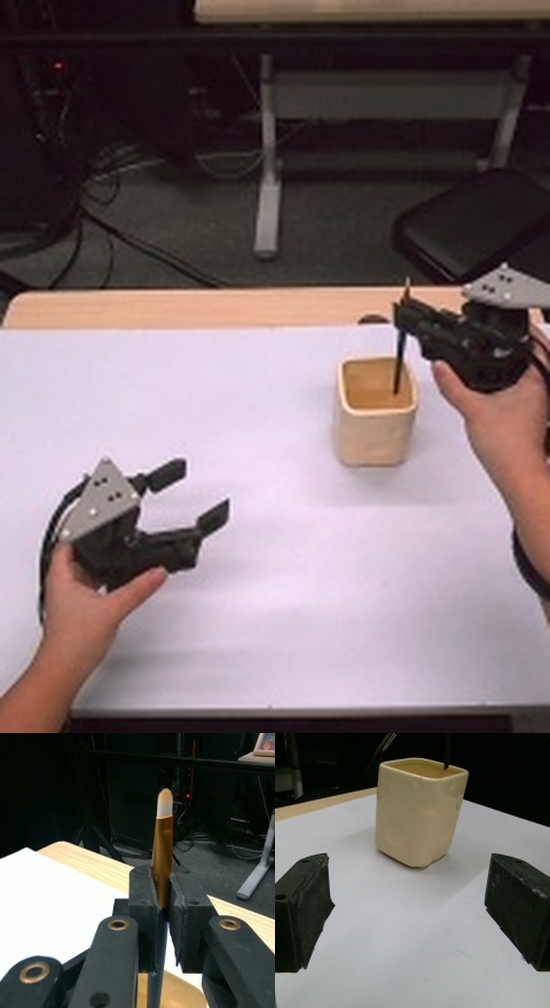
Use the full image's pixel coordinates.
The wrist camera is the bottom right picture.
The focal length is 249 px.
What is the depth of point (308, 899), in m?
0.083
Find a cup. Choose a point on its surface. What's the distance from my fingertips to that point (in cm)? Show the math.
Where the fingertips would meet: at (414, 884), depth ≈ 11.2 cm
Cup: at (418, 806), depth ≈ 25.5 cm
Ahead = object depth − fingertip depth = 25.5 − 11.2 = 14.3 cm
Right of the fingertips ≈ 1.8 cm
Down from the fingertips ≈ -7.1 cm
Straight-line distance = √(ahead² + right² + down²) = √(14.3² + 1.8² + (-7.1)²) = 16.1 cm
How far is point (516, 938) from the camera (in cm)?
8.7
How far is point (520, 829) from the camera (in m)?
0.439
